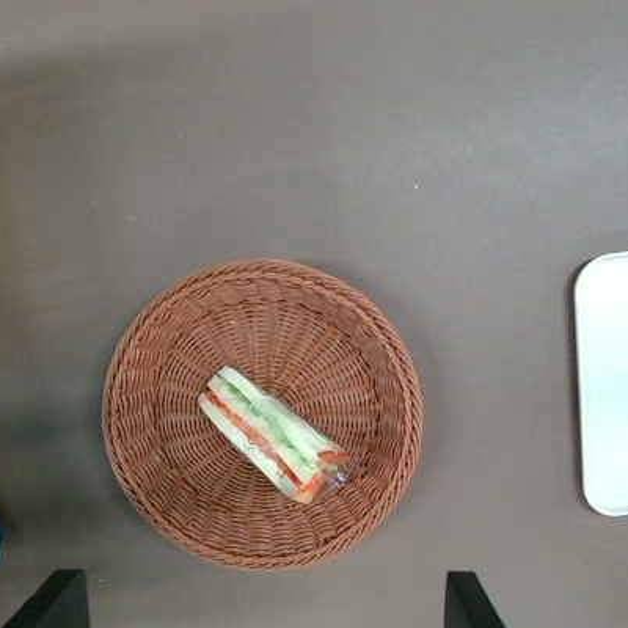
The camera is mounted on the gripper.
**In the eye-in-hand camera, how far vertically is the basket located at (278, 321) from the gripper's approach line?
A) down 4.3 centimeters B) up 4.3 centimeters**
B

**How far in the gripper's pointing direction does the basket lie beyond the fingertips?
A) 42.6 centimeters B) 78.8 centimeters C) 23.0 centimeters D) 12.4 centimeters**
A

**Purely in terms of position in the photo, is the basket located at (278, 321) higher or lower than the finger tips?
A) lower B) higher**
B

